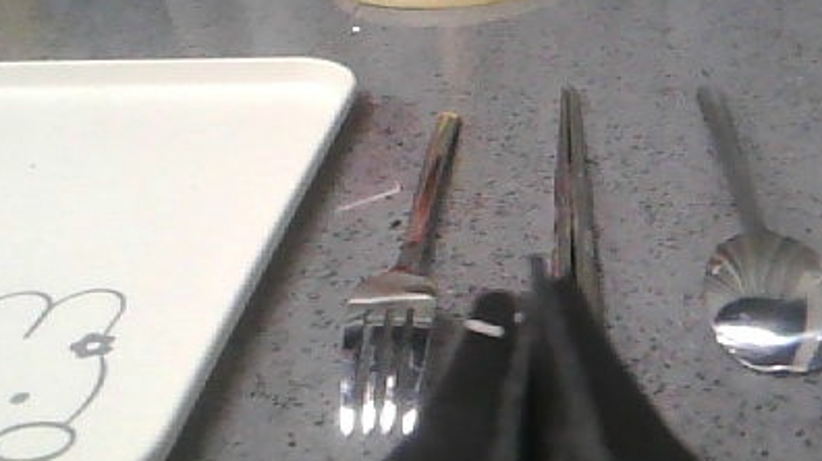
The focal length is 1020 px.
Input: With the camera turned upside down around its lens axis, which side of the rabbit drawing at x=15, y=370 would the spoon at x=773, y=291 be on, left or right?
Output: Left
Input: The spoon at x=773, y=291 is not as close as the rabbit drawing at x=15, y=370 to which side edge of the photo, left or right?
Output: Left
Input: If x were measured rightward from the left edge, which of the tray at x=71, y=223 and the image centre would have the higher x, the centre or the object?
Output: The centre
